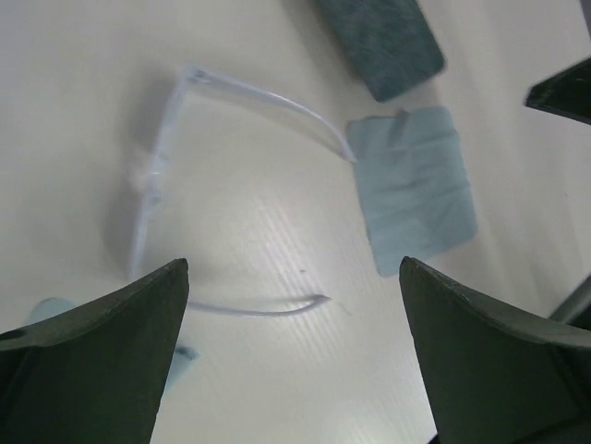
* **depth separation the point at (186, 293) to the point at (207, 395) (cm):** 10.2
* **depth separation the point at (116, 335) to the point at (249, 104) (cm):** 17.9
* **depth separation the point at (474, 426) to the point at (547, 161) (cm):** 33.7
